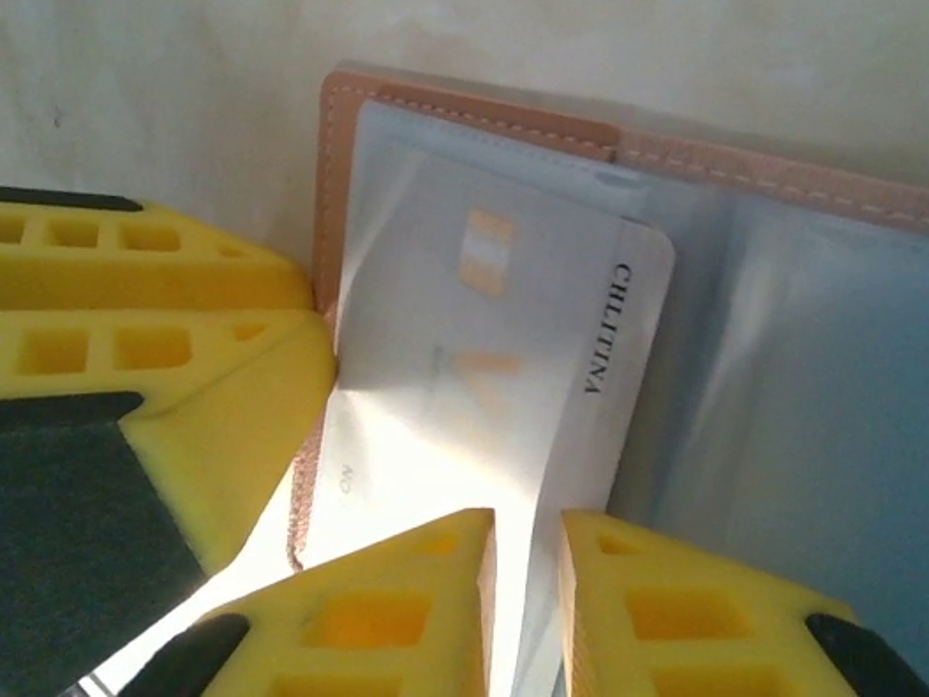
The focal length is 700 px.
Operator: The gripper needs to line up with the card holder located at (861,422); what side-to-side move does that take? (in metres) No need to be exact. Format: JSON Use signs: + is right.
Robot: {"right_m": 0.04}
Operator: am I lined up on the pale credit card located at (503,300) to within 0.01 m
Format: JSON
Robot: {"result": false}
Operator: What forward advance puts the fingertips level with the pale credit card? (in metres) No need to be exact. Format: JSON
Robot: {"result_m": 0.02}
Operator: How far away from the viewer does the card holder sit? (in metres) No need to be exact. Format: JSON
Robot: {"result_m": 0.08}
